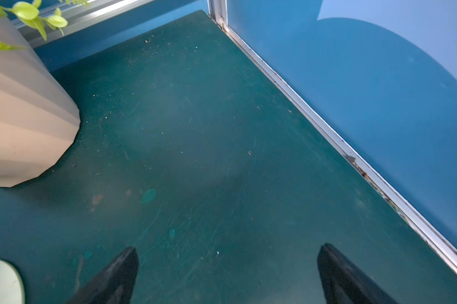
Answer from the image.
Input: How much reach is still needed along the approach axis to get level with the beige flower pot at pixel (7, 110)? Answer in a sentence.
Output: Ignoring sideways offset, the beige flower pot at pixel (7, 110) is ahead of the fingertips along the gripper's pointing direction by 4.9 inches.
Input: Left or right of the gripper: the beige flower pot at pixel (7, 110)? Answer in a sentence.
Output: To bring the tool in line with the beige flower pot at pixel (7, 110), nudge it left.
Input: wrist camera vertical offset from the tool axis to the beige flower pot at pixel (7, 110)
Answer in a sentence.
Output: The up/down offset of the beige flower pot at pixel (7, 110) from the tool axis, in the tool frame, is 1.5 inches up.
